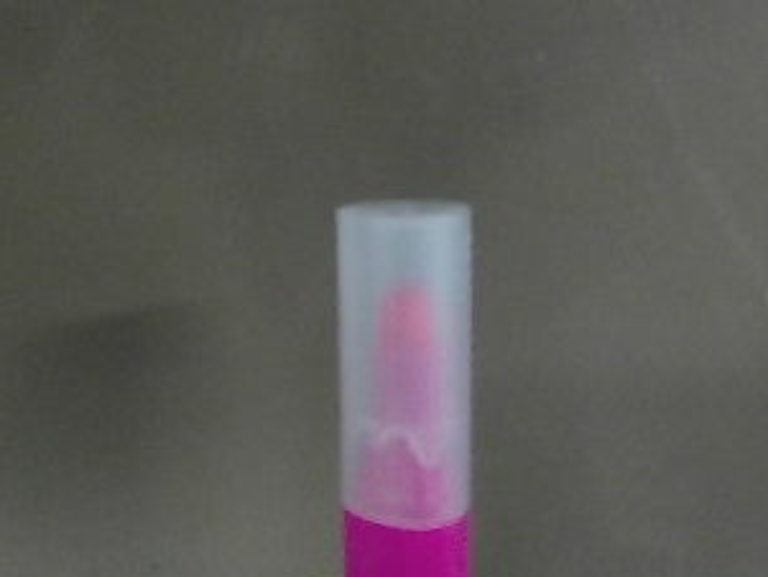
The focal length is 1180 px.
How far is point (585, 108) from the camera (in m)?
0.178
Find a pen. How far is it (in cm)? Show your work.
Pixel: (401, 251)
Edge pixels: (344, 520), (467, 518)
Span in pixels = sqrt((467 - 344)^2 + (520 - 518)^2) = 123 px
Physical span ≈ 1.4 cm
Depth = focal length * physical span / span in pixels = 1180 * 1.4 / 123 = 13.4 cm
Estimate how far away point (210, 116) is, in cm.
17.8
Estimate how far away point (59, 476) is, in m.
0.187
